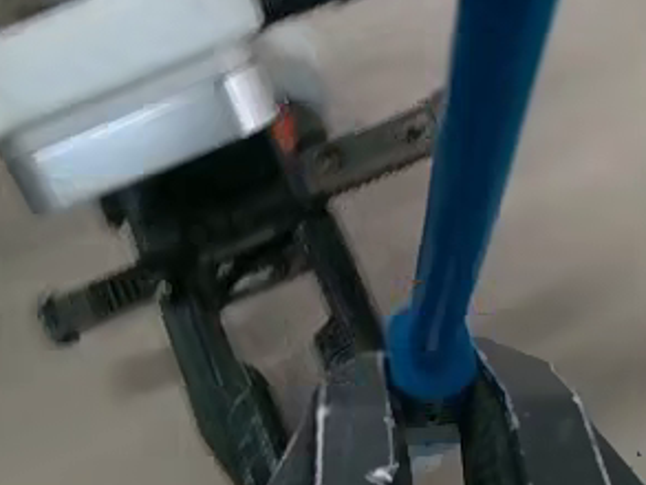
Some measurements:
Seen from the camera, point x=1, y=49 lies further off than point x=378, y=439 by about 5.9 cm.
The camera is separated from point x=146, y=263 by 18.7 cm.
From the camera's viewpoint, the farther of point x=594, y=287 and point x=100, y=80 is point x=594, y=287.
The depth of point x=499, y=170 is 6.5 cm.
Measured from the camera, point x=402, y=417 is 8.4 cm away.
Point x=378, y=439 and point x=146, y=263 sit about 12.0 cm from each other.
